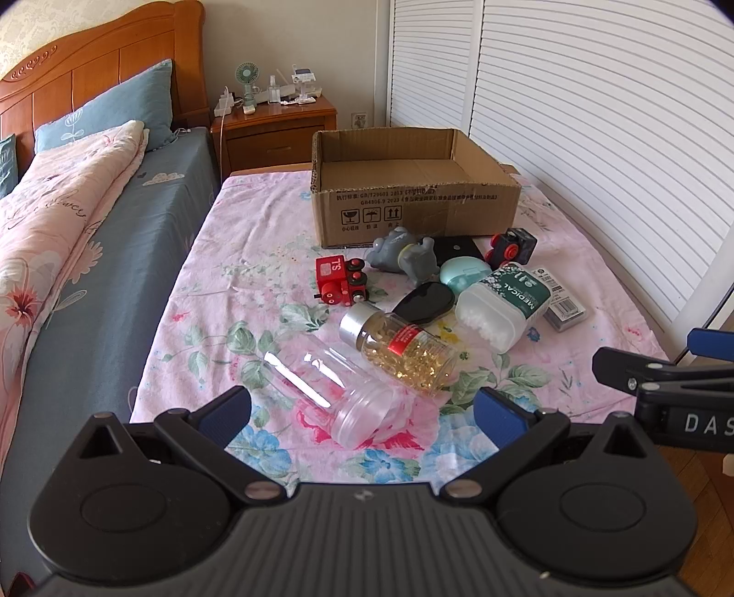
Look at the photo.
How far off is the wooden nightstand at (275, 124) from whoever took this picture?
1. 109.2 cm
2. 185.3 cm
1
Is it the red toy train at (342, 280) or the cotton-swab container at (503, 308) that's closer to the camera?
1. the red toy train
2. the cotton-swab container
2
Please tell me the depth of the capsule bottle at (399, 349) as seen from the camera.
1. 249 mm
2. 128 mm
1
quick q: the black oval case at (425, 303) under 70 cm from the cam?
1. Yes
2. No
1
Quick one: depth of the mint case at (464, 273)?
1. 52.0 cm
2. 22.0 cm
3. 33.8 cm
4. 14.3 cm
3
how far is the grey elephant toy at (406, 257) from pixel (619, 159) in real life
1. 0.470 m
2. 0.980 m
1
